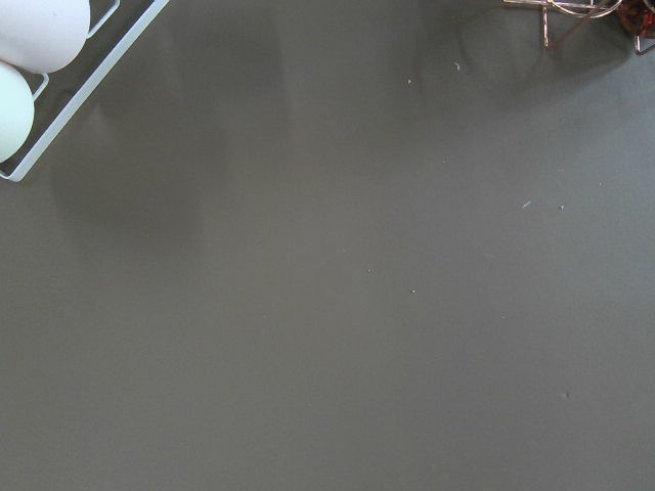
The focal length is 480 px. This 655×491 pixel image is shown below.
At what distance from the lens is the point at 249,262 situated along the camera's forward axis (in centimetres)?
39.5

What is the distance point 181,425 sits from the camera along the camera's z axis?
1.258 ft

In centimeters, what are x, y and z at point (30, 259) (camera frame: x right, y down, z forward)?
(-23.9, 0.9, 38.1)

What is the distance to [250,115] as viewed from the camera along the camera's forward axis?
402mm

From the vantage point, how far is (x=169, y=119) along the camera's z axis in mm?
396

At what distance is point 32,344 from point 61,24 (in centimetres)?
24.2

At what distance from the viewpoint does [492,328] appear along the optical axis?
0.410 m

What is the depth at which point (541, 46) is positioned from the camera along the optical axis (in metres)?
0.428

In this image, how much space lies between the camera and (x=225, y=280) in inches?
15.47

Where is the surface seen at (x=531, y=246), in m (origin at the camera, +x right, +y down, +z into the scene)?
(0.178, -0.002, 0.417)

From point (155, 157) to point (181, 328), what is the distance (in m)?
0.143

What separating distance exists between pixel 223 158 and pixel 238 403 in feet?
0.666

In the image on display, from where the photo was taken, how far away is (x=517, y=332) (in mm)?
411

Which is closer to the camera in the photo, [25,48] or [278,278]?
[25,48]

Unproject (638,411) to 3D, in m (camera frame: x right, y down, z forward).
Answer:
(0.273, 0.144, 0.416)

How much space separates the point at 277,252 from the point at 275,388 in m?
0.112

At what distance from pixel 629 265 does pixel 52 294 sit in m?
0.492

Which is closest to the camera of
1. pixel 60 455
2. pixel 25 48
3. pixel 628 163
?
pixel 25 48

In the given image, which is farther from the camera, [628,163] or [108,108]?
[628,163]

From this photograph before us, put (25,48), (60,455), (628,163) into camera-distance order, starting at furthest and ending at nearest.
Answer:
1. (628,163)
2. (60,455)
3. (25,48)

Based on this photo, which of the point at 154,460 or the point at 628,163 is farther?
the point at 628,163

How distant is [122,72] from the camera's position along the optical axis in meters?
0.395

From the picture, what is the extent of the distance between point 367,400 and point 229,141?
0.805 ft
